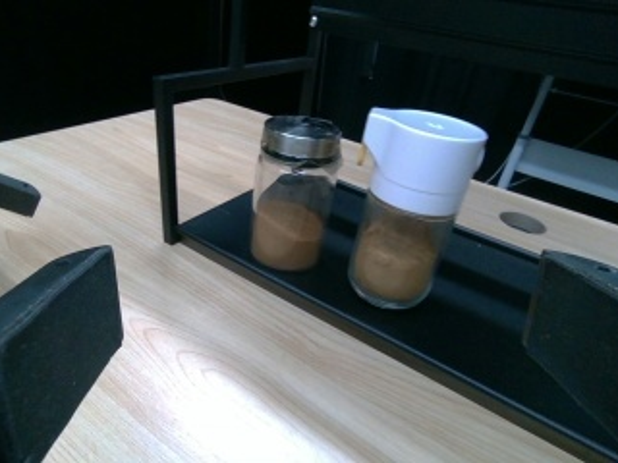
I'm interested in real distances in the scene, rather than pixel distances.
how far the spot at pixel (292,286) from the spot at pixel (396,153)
Approximately 0.101 metres
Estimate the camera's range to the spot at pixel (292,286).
Approximately 0.254 metres
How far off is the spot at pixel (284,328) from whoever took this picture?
Approximately 0.236 metres
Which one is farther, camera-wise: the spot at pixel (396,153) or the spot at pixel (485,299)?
The spot at pixel (485,299)
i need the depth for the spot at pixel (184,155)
Approximately 0.440 metres
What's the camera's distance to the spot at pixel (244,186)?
Approximately 0.398 metres
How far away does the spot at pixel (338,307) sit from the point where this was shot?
Approximately 0.245 metres
